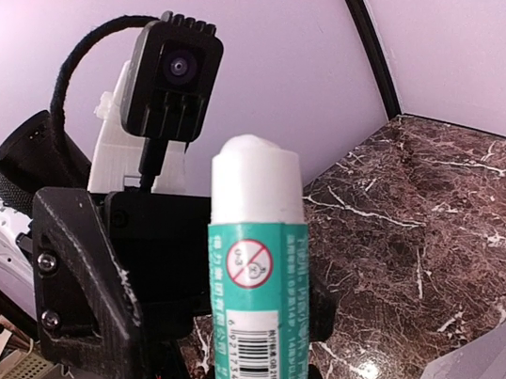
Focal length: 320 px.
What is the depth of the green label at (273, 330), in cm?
7.1
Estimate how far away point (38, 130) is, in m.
0.16
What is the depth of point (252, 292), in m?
0.07
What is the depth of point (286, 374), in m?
0.07
